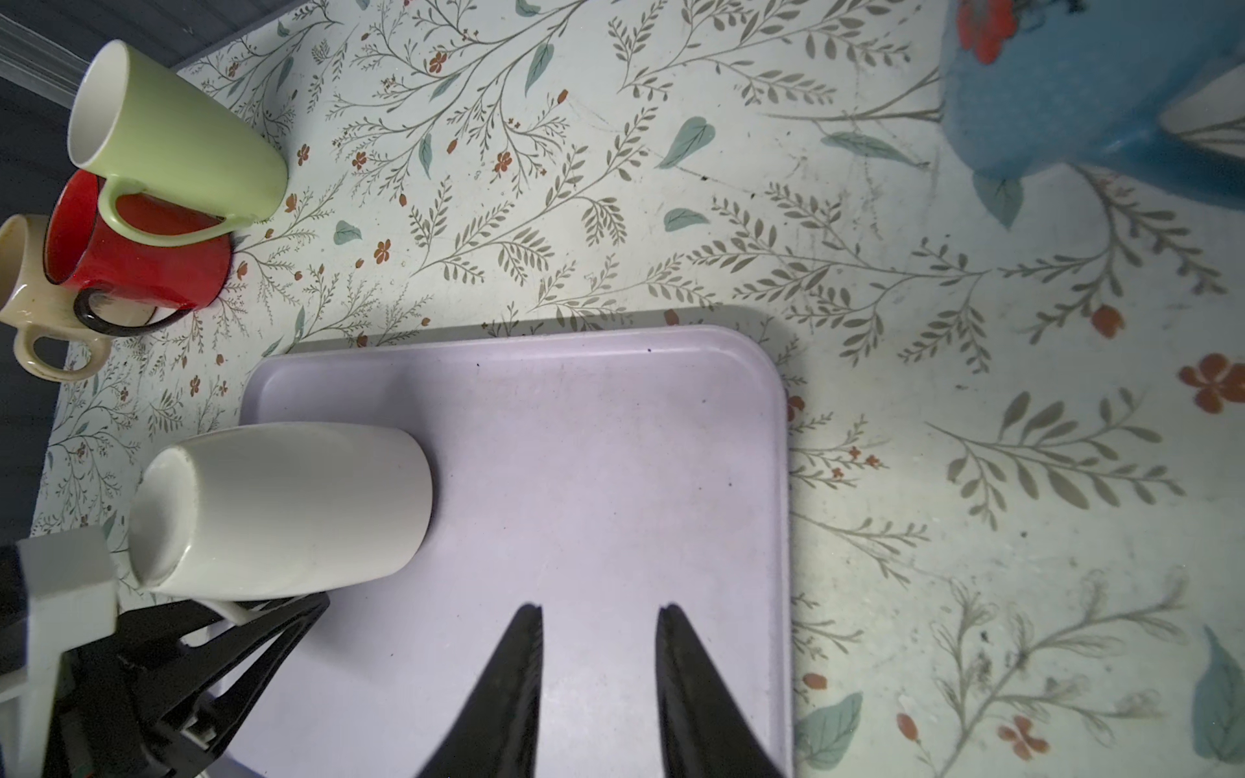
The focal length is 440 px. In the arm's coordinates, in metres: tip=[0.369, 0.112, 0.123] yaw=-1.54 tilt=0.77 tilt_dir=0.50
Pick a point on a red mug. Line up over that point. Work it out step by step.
Red mug: pixel (93, 260)
Spot straight below the gripper: (695, 549)
Error right in the image: about -0.406 m
Error up in the image: about 0.174 m
Image right, in the arm's axes = (cos(yaw), sin(yaw)) = (cos(-1.54), sin(-1.54)) = (0.031, -1.000)
Image up, in the arm's axes = (-sin(yaw), cos(yaw)) = (1.000, 0.031)
Move = error right * image right + error up * image up = -0.406 * (0.031, -1.000) + 0.174 * (1.000, 0.031) = (0.161, 0.411) m
Goal = tip + move = (0.369, 0.112) + (0.161, 0.411) = (0.530, 0.523) m
Length of the move = sqrt(0.161^2 + 0.411^2) = 0.441 m
Lined up before moving (within 0.02 m)? 0.441 >= 0.02, so no
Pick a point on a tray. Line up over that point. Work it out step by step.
Tray: pixel (607, 444)
Spot straight below the gripper: (695, 549)
Error right in the image: about -0.042 m
Error up in the image: about 0.044 m
Image right, in the arm's axes = (cos(yaw), sin(yaw)) = (cos(-1.54), sin(-1.54)) = (0.031, -1.000)
Image up, in the arm's axes = (-sin(yaw), cos(yaw)) = (1.000, 0.031)
Move = error right * image right + error up * image up = -0.042 * (0.031, -1.000) + 0.044 * (1.000, 0.031) = (0.043, 0.043) m
Goal = tip + move = (0.369, 0.112) + (0.043, 0.043) = (0.412, 0.155) m
Length of the move = sqrt(0.043^2 + 0.043^2) = 0.061 m
Lined up before moving (within 0.02 m)? 0.061 >= 0.02, so no
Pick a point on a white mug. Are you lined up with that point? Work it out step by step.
White mug: pixel (287, 509)
Spot straight below the gripper: (695, 549)
Error right in the image: about -0.155 m
Error up in the image: about 0.018 m
Image right, in the arm's axes = (cos(yaw), sin(yaw)) = (cos(-1.54), sin(-1.54)) = (0.031, -1.000)
Image up, in the arm's axes = (-sin(yaw), cos(yaw)) = (1.000, 0.031)
Move = error right * image right + error up * image up = -0.155 * (0.031, -1.000) + 0.018 * (1.000, 0.031) = (0.013, 0.156) m
Goal = tip + move = (0.369, 0.112) + (0.013, 0.156) = (0.382, 0.268) m
Length of the move = sqrt(0.013^2 + 0.156^2) = 0.157 m
Lined up (within 0.02 m)? 0.157 >= 0.02, so no
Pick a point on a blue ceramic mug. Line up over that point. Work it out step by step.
Blue ceramic mug: pixel (1065, 76)
Spot straight below the gripper: (695, 549)
Error right in the image: about 0.116 m
Error up in the image: about 0.125 m
Image right, in the arm's axes = (cos(yaw), sin(yaw)) = (cos(-1.54), sin(-1.54)) = (0.031, -1.000)
Image up, in the arm's axes = (-sin(yaw), cos(yaw)) = (1.000, 0.031)
Move = error right * image right + error up * image up = 0.116 * (0.031, -1.000) + 0.125 * (1.000, 0.031) = (0.129, -0.112) m
Goal = tip + move = (0.369, 0.112) + (0.129, -0.112) = (0.498, 0.000) m
Length of the move = sqrt(0.129^2 + (-0.112)^2) = 0.171 m
Lined up before moving (within 0.02 m)? 0.171 >= 0.02, so no
